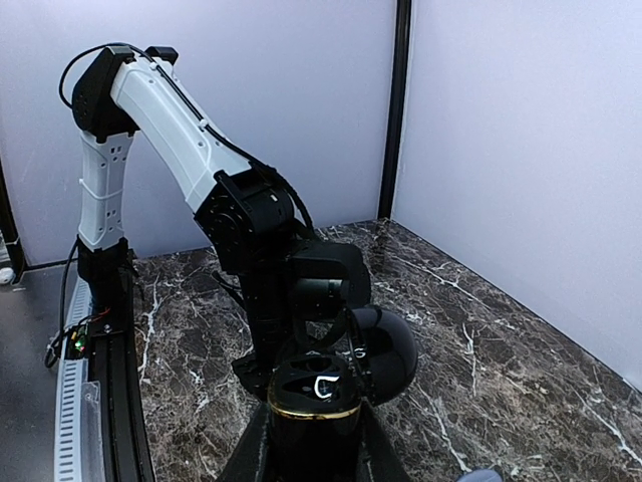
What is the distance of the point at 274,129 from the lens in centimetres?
80.1

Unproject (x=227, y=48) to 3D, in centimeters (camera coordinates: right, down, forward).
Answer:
(-18.6, -42.4, 66.0)

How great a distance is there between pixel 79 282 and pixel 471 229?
2.917 ft

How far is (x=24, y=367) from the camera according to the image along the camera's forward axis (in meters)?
0.384

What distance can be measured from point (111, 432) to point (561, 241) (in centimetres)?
79.9

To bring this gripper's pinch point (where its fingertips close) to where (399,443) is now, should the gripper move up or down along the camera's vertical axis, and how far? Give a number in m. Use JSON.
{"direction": "down", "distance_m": 0.191}

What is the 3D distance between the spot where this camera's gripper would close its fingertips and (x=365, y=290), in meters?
0.221

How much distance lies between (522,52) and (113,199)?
2.580 ft

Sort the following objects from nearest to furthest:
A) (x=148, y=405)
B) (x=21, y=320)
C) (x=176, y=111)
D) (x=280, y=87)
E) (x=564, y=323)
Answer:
1. (x=176, y=111)
2. (x=148, y=405)
3. (x=21, y=320)
4. (x=564, y=323)
5. (x=280, y=87)

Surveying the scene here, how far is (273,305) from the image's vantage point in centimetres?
31.7

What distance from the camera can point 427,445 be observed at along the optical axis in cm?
35.2

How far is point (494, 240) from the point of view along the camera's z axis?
0.705 metres

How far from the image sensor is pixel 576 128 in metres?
0.476

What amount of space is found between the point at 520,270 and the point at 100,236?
0.793m

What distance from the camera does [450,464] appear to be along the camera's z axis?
1.064ft

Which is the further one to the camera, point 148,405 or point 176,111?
point 148,405

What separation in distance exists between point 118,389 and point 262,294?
280 mm

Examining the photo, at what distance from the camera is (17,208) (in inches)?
22.52

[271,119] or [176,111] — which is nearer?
[176,111]

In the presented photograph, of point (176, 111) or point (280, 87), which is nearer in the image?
point (176, 111)

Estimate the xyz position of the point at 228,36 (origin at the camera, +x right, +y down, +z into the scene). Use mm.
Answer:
(-183, -449, 648)

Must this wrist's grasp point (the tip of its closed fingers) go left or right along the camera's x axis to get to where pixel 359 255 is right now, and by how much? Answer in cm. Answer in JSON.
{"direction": "right", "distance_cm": 4.1}

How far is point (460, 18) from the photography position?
0.645m

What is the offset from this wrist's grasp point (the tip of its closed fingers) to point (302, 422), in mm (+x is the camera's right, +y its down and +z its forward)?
(-2, -12, -25)

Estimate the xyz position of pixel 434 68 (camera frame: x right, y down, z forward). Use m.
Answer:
(0.316, -0.443, 0.769)

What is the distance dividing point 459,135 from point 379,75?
0.289 m

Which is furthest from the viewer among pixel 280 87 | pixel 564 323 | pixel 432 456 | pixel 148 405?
pixel 280 87
